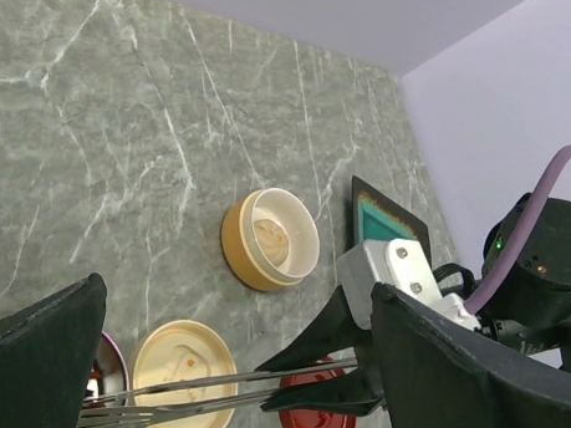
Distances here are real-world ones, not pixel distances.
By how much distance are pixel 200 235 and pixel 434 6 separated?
24.88 inches

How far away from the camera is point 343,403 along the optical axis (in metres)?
0.310

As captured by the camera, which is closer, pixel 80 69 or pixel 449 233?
pixel 80 69

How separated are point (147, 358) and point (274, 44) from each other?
0.548 m

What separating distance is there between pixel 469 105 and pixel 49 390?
3.468ft

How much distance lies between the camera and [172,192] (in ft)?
1.758

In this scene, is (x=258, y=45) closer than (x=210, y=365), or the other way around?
(x=210, y=365)

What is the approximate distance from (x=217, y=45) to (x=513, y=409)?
0.682 m

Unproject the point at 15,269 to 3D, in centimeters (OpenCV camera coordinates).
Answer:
(-22.4, 4.6, 38.8)

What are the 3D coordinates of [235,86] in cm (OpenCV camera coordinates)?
(-7.0, -17.7, 68.2)

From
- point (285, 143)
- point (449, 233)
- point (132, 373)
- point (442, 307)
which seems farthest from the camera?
point (449, 233)

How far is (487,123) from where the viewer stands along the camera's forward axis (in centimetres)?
101.0

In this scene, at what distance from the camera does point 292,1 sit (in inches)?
29.38

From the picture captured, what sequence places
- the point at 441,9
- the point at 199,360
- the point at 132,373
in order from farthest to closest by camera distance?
1. the point at 441,9
2. the point at 199,360
3. the point at 132,373

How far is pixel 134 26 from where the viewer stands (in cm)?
58.3

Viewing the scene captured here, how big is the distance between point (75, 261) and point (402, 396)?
37.9 centimetres

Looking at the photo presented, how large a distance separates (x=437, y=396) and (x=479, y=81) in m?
1.036

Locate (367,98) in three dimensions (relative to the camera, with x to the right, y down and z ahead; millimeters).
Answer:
(157, -221, 957)

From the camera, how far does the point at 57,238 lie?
42.4cm

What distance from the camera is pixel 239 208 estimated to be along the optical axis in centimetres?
54.9

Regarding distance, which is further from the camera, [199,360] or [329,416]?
[329,416]

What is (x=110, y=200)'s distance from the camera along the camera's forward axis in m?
0.475

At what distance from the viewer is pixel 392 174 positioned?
36.24 inches
